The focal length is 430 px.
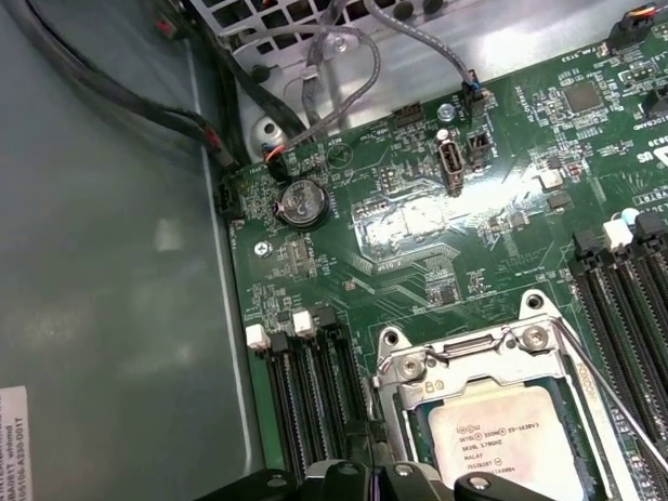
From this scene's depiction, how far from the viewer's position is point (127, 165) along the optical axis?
0.487 ft

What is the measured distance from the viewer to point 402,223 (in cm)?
18.0

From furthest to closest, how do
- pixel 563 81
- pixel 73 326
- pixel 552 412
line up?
1. pixel 563 81
2. pixel 552 412
3. pixel 73 326

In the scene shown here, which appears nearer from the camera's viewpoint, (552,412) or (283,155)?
(552,412)

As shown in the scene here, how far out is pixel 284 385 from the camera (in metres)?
0.17

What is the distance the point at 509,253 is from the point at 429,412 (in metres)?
0.07

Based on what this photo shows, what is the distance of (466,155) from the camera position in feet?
0.58

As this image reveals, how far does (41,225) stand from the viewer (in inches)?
4.20

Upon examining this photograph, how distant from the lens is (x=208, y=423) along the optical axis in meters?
0.15

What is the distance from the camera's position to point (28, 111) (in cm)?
11.4

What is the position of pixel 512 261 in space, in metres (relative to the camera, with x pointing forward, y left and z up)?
(0.164, -0.069, -0.004)

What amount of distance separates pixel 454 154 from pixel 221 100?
134 millimetres

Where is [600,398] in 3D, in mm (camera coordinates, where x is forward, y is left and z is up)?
(145, -92, -51)

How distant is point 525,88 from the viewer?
0.587 feet

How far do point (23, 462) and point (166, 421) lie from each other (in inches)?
1.84

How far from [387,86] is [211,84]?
9.4 centimetres

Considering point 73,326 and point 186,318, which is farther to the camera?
point 186,318

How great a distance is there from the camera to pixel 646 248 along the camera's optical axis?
0.463ft

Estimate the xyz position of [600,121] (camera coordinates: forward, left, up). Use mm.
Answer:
(168, -105, 51)

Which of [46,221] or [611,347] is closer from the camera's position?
[46,221]

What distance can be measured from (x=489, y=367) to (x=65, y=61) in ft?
0.55

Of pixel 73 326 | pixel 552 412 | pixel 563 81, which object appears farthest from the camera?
pixel 563 81

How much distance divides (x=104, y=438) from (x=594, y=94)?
8.11 inches
